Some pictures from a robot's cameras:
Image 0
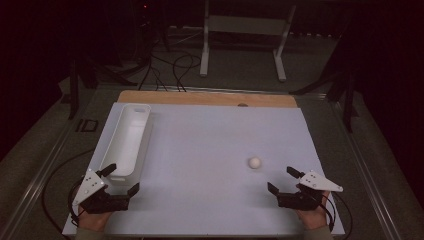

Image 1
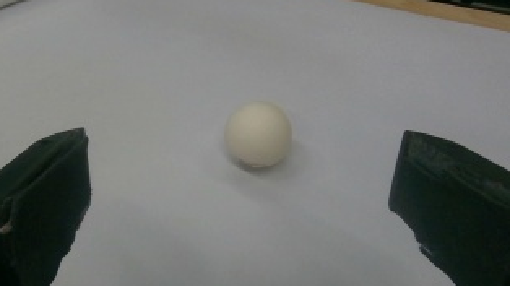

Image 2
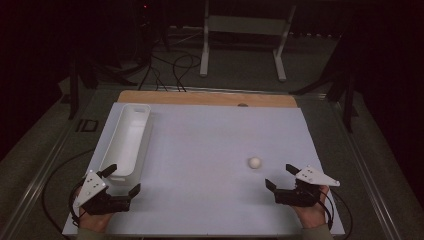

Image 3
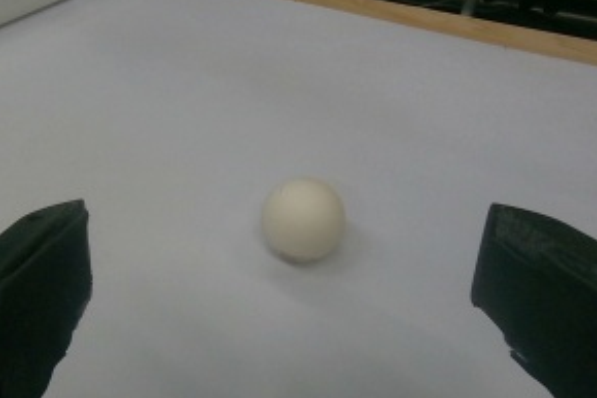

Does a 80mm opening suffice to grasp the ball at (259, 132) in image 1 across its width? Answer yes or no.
Yes

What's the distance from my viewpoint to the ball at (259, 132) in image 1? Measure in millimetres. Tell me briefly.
195mm from the camera.

